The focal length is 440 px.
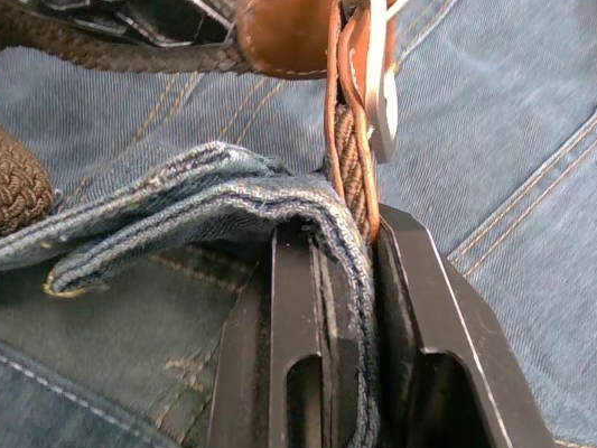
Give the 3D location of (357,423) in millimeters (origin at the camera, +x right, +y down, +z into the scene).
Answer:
(9, 29, 63)

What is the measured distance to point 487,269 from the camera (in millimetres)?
131

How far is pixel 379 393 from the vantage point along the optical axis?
2.56 inches

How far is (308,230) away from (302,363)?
24 millimetres

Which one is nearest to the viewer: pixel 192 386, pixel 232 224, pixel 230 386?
pixel 230 386

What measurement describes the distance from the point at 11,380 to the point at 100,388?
22 millimetres

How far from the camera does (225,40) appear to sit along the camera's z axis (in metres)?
0.097

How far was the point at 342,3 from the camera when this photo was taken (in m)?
0.081

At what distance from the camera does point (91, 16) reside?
9.1 centimetres

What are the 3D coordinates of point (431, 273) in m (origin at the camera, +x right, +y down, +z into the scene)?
(0.020, 0.008, 0.065)

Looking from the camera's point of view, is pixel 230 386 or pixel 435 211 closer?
pixel 230 386

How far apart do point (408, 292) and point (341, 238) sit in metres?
0.013

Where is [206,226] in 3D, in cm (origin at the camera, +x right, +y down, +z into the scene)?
(-1.7, 0.1, 8.2)

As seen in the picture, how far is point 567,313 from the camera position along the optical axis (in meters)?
0.128

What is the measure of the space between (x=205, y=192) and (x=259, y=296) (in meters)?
0.024

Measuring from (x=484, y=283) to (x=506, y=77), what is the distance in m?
0.092

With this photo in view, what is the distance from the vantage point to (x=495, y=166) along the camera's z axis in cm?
15.1

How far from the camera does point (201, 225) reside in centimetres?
8.1

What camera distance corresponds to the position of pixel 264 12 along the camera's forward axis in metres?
0.087

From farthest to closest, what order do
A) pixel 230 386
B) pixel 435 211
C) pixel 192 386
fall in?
pixel 435 211 → pixel 192 386 → pixel 230 386

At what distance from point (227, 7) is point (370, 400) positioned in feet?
0.264

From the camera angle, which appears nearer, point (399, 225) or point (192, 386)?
point (399, 225)

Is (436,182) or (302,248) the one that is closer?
(302,248)
